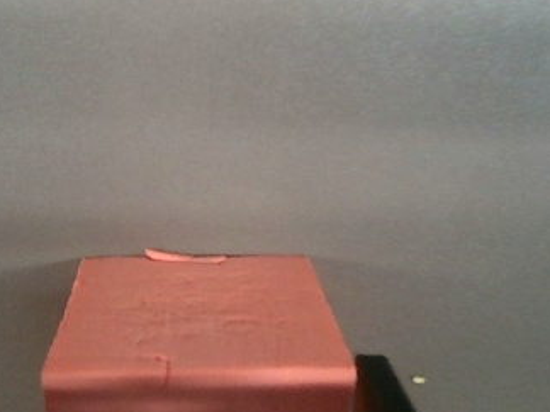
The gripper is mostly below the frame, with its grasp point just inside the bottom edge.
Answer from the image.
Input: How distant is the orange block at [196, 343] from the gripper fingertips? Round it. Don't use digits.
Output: four centimetres
